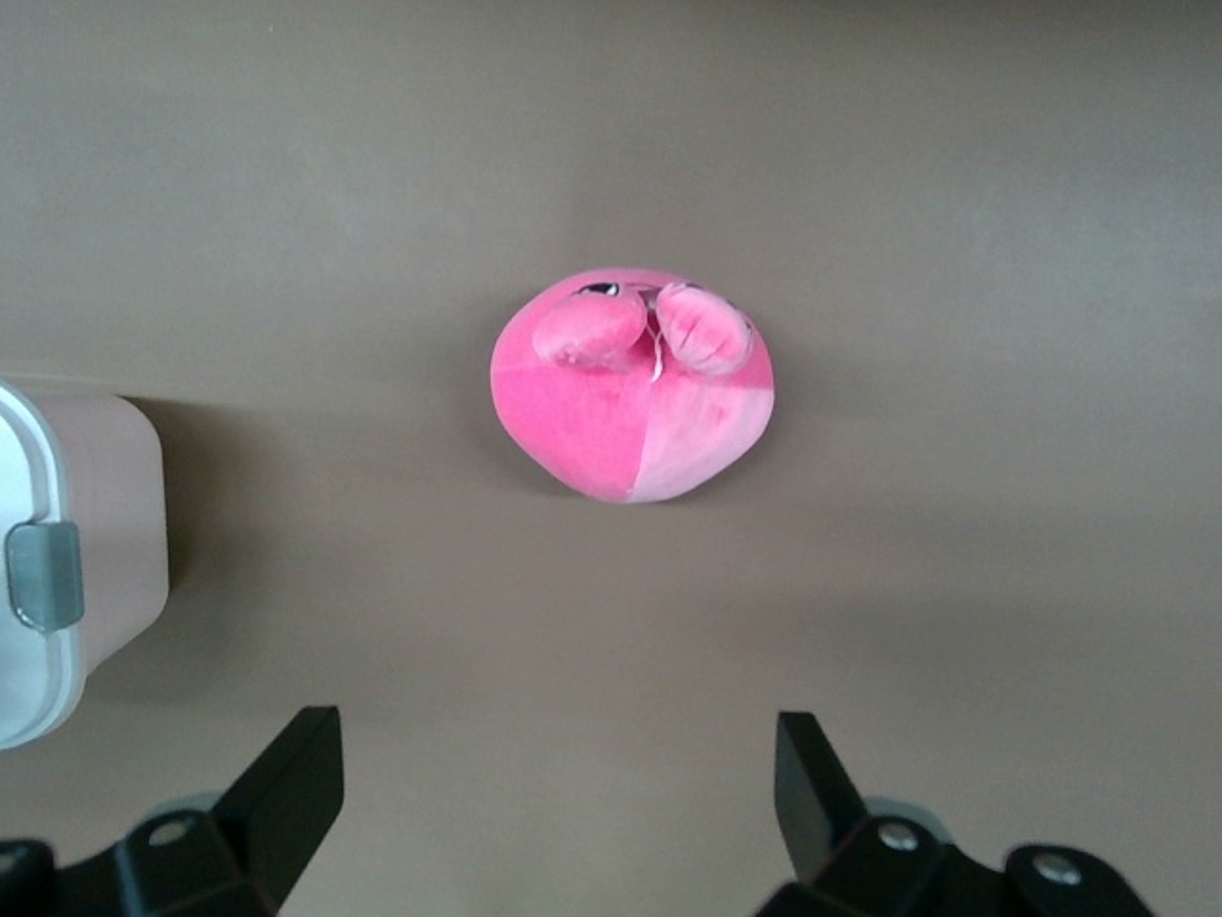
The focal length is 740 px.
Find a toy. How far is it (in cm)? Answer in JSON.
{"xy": [631, 377], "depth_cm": 40.7}
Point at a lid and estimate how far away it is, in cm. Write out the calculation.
Position in the image: (41, 558)
Endpoints: (42, 419), (42, 734)
Span in pixels = 734 - 419 = 315 px
True span ≈ 20.0 cm
Depth = focal length * true span / span in pixels = 740 * 20.0 / 315 = 47.0 cm
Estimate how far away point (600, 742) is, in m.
0.605
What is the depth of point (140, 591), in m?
0.539
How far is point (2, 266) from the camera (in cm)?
55.6
